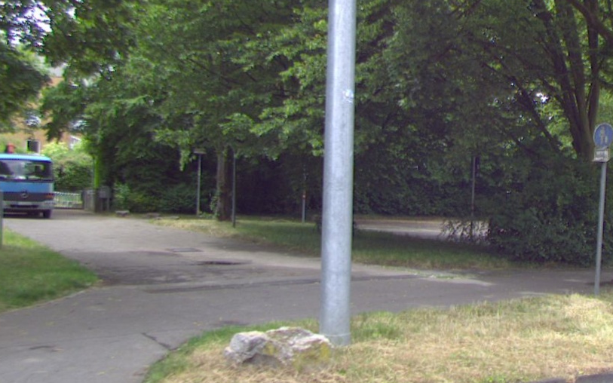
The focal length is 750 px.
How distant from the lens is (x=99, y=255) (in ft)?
55.5

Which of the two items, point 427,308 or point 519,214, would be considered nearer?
point 427,308

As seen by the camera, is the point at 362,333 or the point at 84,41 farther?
the point at 84,41

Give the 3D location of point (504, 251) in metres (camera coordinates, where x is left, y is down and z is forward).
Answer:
(-5.13, 1.49, 18.81)

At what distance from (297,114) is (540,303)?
11.8 m

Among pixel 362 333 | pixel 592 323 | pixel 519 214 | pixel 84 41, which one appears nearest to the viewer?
pixel 362 333

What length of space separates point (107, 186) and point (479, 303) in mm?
31780

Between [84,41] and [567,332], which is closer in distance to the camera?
[567,332]

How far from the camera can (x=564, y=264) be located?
17.8 meters

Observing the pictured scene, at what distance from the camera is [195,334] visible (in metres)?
7.81

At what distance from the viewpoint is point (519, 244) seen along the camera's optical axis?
1810 centimetres

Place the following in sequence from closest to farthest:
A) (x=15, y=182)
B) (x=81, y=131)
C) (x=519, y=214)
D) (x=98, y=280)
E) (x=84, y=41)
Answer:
(x=98, y=280), (x=84, y=41), (x=519, y=214), (x=15, y=182), (x=81, y=131)

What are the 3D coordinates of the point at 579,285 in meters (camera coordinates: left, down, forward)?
(-5.00, 1.65, 13.11)

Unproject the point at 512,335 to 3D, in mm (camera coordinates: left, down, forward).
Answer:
(-2248, 1512, 7897)

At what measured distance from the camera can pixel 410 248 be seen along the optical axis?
19.7 meters

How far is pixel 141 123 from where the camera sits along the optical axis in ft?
123

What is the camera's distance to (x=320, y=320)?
7.64 meters

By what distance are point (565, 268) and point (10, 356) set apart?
1308 cm

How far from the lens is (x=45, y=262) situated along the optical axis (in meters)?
14.5

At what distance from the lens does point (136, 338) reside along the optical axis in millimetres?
7902

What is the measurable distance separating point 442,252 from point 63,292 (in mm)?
10126

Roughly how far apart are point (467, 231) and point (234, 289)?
9877 mm

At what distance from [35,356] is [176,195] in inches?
1211
